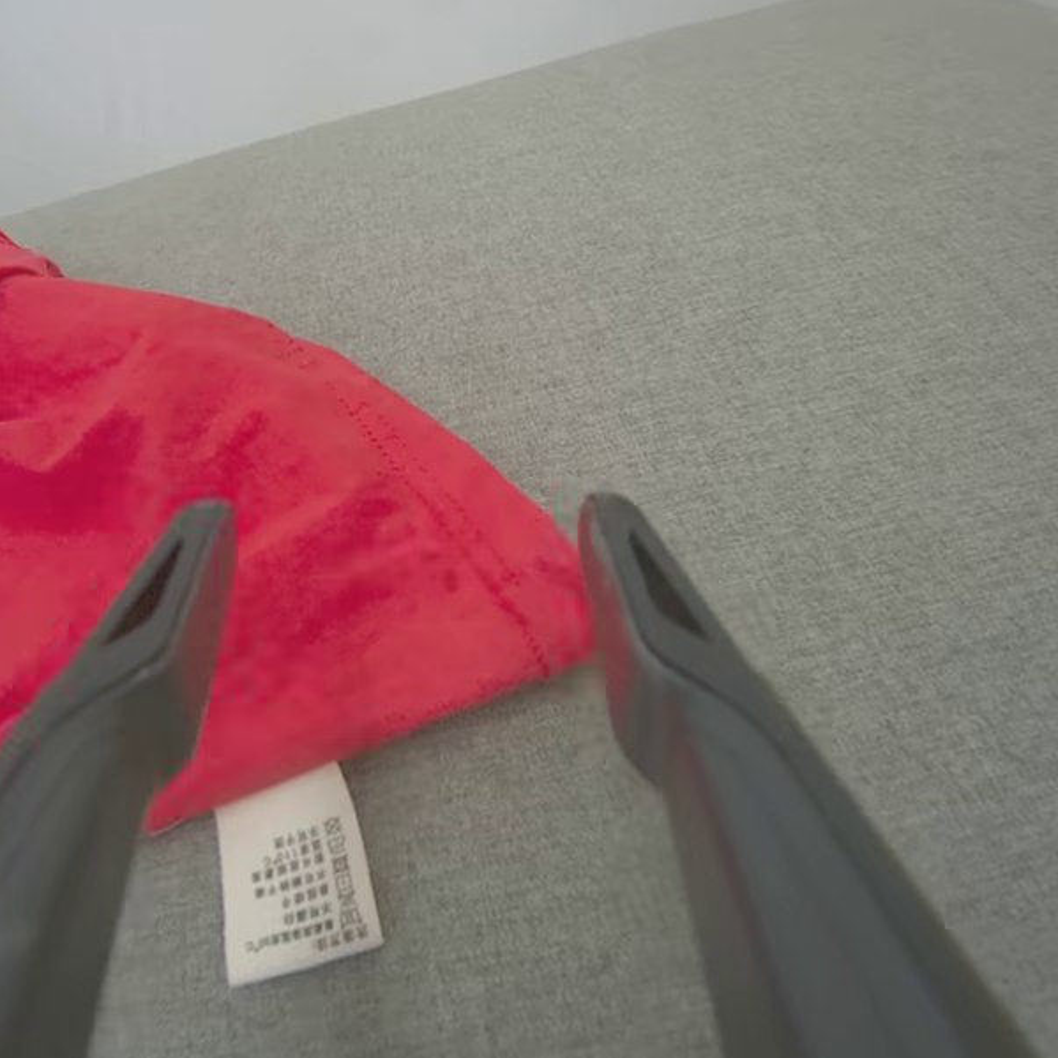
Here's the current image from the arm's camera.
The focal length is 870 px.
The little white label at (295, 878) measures 26 mm across.
